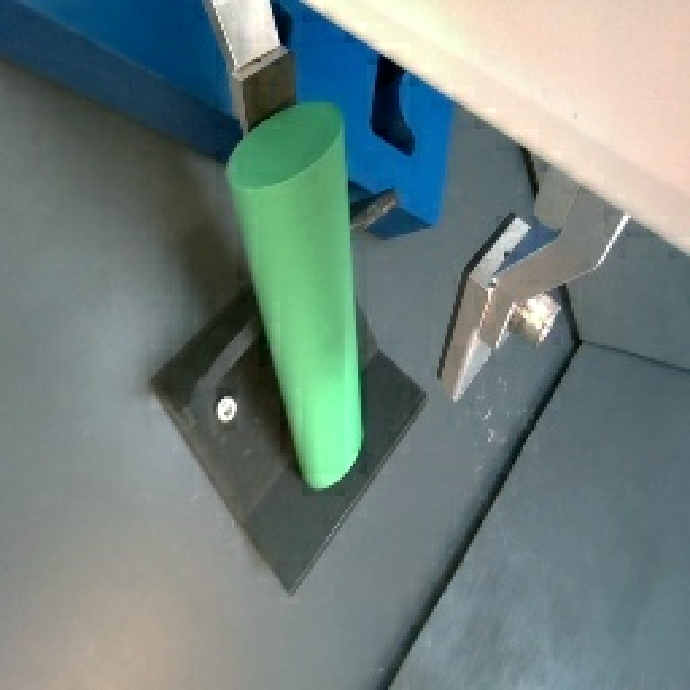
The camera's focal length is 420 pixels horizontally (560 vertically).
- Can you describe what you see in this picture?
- A green cylinder stands over a dark square plate on a grey surface, with metal gripper jaws and a blue part nearby.
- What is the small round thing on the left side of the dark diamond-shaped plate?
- A screw head
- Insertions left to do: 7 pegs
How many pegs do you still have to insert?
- 7 pegs
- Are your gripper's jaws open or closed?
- Open
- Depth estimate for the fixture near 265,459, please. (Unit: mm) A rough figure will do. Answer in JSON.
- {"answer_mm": 239}
